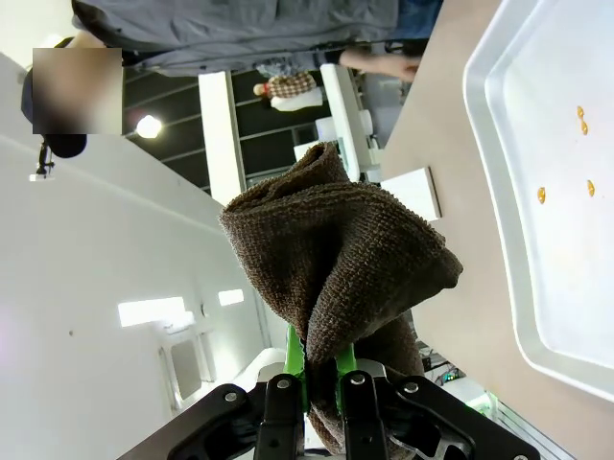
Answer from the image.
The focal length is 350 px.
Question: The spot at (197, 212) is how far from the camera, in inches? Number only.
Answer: 163.4

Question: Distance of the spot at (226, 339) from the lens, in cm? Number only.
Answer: 411.8

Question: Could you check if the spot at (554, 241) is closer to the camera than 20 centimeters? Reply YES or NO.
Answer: NO

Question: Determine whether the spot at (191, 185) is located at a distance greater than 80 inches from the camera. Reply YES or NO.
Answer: YES

